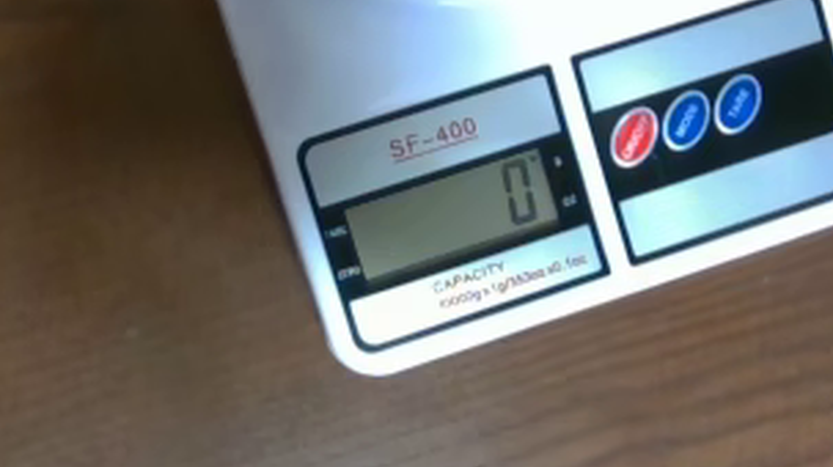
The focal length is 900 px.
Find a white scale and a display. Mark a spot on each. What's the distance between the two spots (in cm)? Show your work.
White scale: pixel (562, 122), depth ≈ 22.4 cm
Display: pixel (476, 207), depth ≈ 22.3 cm
Offset in the image plane ≈ 3.0 cm
Depth offset = 22.4 − 22.3 = 0.1 cm
Straight-line distance = √(offset in the image plane² + depth offset²) = √(3.0² + 0.1²) = 3.0 cm
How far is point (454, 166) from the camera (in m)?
0.222
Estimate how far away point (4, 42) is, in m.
0.240
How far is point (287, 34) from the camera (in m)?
0.219
